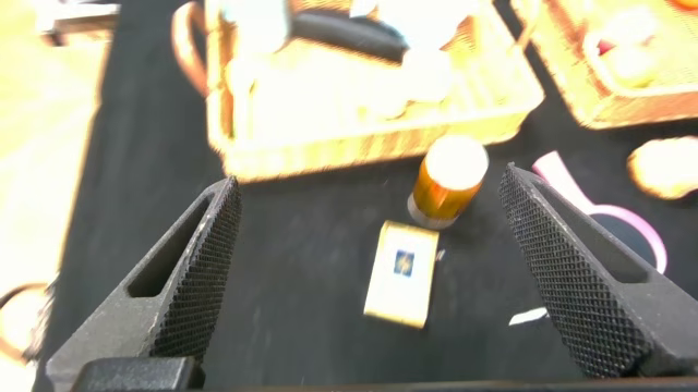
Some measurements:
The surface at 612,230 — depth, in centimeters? 38.0 cm
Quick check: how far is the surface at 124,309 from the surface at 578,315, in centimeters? 10.3 cm
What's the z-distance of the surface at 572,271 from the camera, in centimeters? 8.6 cm
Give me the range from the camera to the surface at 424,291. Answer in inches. 14.4 in
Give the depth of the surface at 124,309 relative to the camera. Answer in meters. 0.072 m
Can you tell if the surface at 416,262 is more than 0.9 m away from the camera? No
